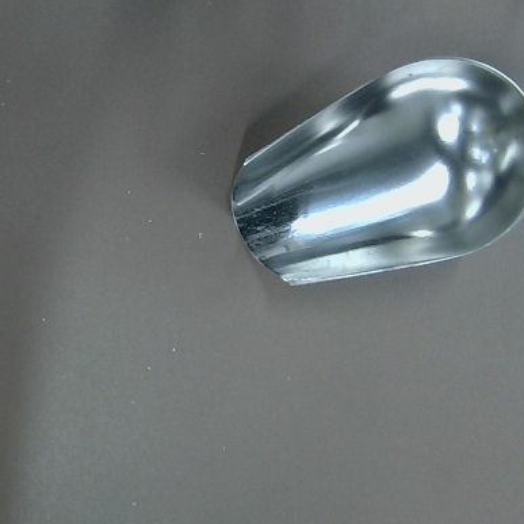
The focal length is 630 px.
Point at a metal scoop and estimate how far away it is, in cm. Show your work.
Location: (417, 168)
Endpoints: (410, 64), (446, 259)
Size in the image = √((446 - 410)² + (259 - 64)²) = 198 px
Real size ≈ 9.8 cm
Distance = focal length × real size / size in the image = 630 × 9.8 / 198 = 31.2 cm
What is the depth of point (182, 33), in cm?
32.5
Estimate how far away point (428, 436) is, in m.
0.353
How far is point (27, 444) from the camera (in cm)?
33.4
